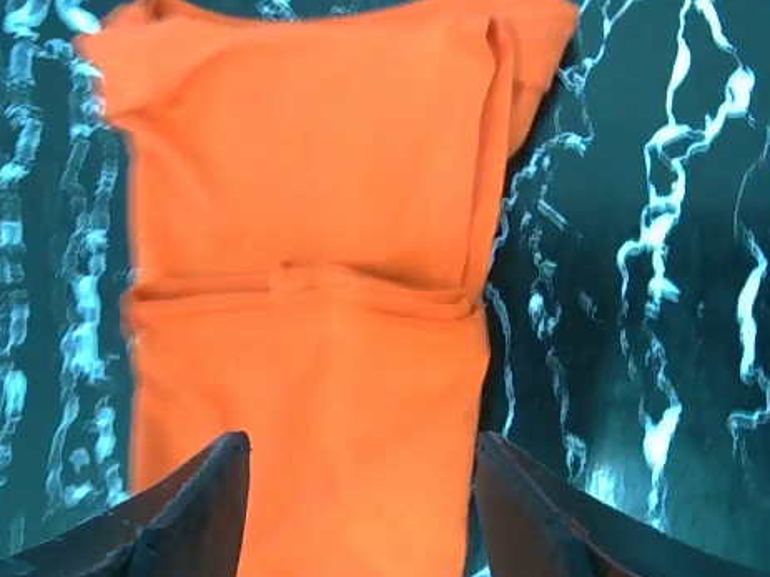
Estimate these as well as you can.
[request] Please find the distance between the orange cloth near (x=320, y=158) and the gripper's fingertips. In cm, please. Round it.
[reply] 24
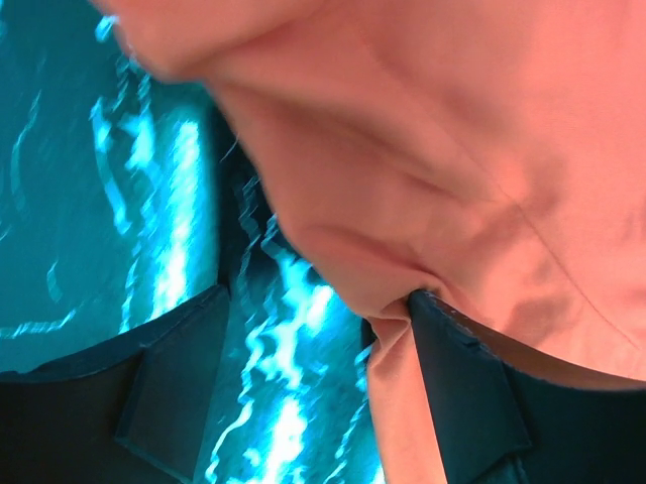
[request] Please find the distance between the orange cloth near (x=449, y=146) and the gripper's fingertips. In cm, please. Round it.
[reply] 7
